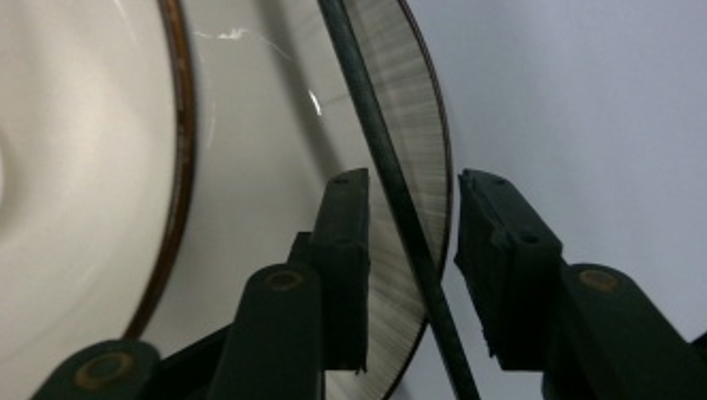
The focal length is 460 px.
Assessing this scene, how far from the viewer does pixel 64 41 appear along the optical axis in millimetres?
101

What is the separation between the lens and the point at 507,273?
7.3 centimetres

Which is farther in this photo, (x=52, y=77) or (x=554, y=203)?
(x=554, y=203)

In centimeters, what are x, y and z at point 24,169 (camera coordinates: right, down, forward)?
(-7.1, -0.7, 10.2)

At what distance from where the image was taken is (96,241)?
0.115 metres

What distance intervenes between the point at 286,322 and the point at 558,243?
4.3 cm

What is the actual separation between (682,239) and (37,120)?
0.698ft

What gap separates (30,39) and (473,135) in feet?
0.385

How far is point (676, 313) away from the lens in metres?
0.183

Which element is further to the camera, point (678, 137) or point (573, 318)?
point (678, 137)

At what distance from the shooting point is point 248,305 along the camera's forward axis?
66 mm

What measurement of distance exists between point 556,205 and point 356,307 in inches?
4.40

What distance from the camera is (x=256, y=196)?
12.9 cm

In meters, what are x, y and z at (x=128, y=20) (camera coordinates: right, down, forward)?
(-0.050, -0.040, 0.104)

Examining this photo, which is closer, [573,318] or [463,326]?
[573,318]

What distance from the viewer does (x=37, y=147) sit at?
103 mm

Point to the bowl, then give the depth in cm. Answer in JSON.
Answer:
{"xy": [81, 109], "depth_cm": 10.4}

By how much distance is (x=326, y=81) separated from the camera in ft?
0.406
